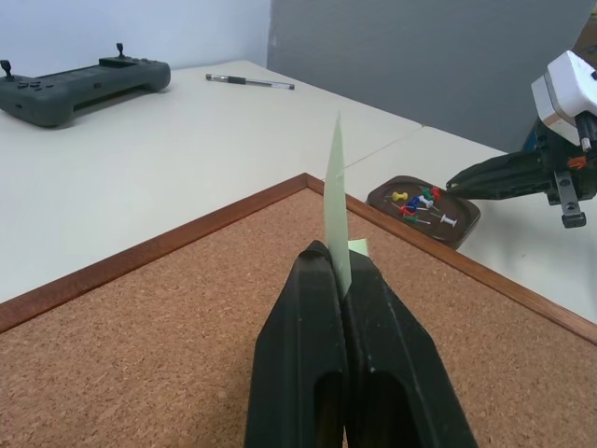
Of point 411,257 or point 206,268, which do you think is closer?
point 206,268

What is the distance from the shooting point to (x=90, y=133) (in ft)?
1.286

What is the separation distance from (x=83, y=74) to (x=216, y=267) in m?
0.344

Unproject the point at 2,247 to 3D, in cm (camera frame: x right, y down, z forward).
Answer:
(-19.0, 1.4, 23.3)

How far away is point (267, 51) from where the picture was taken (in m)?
0.808

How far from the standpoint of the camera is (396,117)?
0.597 meters

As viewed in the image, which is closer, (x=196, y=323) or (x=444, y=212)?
(x=196, y=323)

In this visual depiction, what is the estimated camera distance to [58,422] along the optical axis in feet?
0.482

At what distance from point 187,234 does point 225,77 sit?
450 mm

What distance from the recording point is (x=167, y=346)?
182mm

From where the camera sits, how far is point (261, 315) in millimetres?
207

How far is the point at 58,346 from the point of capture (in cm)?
17.5

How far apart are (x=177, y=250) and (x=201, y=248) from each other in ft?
0.051

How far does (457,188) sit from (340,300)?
30.4 cm

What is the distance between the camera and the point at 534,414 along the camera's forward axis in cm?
17.7

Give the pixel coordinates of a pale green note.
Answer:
(335, 186)

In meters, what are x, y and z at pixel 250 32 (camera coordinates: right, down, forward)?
(-0.099, -0.397, 0.750)

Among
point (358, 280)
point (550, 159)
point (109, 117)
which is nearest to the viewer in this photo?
point (358, 280)
